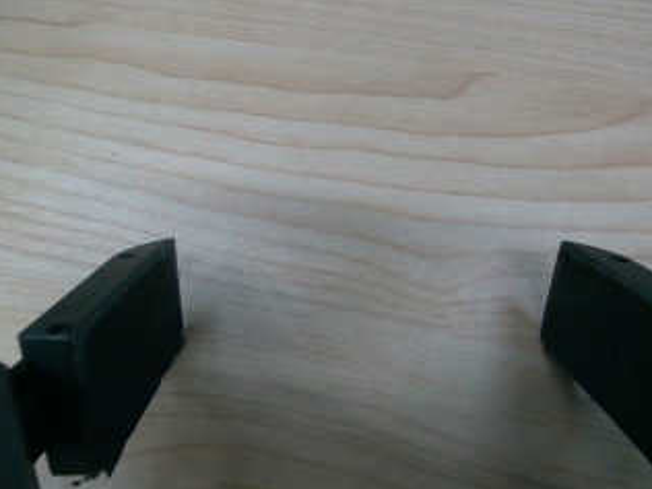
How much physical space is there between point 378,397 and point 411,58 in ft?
0.34

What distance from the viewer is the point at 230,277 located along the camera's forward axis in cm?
10.7

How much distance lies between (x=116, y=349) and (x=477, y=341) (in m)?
0.07

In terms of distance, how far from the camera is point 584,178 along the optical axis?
0.398 feet

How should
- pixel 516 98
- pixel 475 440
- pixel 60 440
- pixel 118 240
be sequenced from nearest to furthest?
pixel 60 440 < pixel 475 440 < pixel 118 240 < pixel 516 98

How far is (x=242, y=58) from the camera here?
14.2cm

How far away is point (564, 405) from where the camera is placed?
9.5 centimetres

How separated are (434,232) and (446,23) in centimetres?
8.1

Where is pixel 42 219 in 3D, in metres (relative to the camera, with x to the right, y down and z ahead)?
(-0.073, -0.006, 0.114)

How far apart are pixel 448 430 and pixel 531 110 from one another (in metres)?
0.09

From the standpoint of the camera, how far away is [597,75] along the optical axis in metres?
0.14

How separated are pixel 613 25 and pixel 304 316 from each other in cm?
14.2

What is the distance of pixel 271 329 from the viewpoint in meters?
0.10

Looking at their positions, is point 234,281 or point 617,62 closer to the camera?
point 234,281

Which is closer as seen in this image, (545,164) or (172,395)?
(172,395)

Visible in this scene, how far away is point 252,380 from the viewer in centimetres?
9.6

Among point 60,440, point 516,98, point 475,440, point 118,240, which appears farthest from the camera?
point 516,98

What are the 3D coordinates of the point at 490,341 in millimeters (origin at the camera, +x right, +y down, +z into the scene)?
(37, 22, 101)

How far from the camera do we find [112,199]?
11.7cm

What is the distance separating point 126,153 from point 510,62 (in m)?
0.12

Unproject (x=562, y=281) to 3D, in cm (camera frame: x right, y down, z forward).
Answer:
(4.4, 0.7, 8.4)

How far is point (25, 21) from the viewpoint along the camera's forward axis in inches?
5.90

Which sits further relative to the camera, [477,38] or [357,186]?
[477,38]
